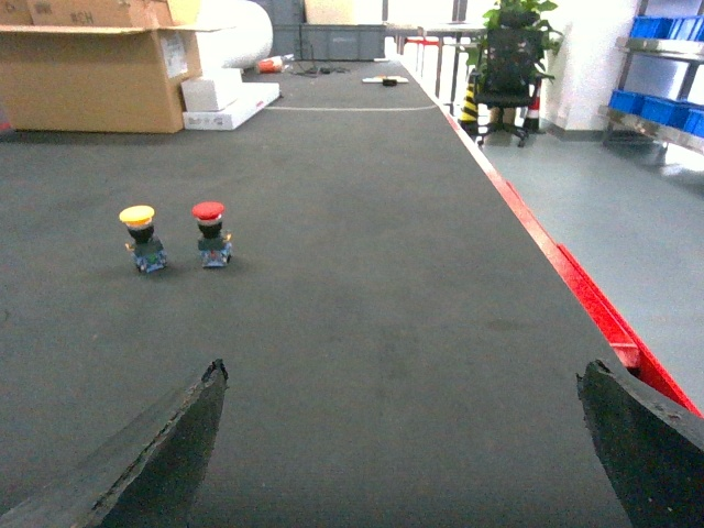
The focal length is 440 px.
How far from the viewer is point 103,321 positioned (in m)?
0.47

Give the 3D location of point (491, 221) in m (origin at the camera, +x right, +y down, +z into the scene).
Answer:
(0.214, -0.085, 0.723)

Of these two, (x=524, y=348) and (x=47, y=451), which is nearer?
(x=47, y=451)

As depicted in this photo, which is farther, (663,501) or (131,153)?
(131,153)

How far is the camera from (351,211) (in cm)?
74.8

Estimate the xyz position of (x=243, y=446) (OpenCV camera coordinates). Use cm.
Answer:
(-9.1, 13.6, 34.7)

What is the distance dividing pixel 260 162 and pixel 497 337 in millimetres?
702

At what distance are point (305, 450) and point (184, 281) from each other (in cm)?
29.5

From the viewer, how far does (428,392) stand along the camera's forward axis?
0.39 metres

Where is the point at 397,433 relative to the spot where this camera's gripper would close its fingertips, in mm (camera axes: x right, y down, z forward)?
(21, 107, 256)

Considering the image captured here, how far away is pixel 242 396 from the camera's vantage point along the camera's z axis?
387mm

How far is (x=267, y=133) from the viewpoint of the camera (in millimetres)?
1195

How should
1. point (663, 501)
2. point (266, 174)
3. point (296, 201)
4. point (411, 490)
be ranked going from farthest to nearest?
point (266, 174)
point (296, 201)
point (411, 490)
point (663, 501)

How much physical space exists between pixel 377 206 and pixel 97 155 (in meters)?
0.69

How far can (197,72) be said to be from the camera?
1.30 m

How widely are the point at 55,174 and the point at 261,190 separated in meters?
0.45

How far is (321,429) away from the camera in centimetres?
36.0

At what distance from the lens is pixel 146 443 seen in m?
0.07

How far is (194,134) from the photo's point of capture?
117.3 cm

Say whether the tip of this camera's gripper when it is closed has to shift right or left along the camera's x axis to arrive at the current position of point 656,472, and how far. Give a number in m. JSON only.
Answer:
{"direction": "right", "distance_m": 0.044}

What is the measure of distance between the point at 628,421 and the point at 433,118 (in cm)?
139.4

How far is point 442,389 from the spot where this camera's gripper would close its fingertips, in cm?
31.3

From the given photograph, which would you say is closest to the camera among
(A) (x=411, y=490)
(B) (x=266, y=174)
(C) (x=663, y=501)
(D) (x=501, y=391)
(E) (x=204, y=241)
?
(C) (x=663, y=501)

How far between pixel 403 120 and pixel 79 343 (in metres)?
1.12

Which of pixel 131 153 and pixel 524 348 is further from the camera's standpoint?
pixel 131 153

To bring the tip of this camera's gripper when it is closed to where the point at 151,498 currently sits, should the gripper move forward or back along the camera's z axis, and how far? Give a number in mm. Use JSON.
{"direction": "back", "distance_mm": 29}

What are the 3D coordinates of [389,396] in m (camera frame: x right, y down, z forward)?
(0.026, 0.108, 0.389)
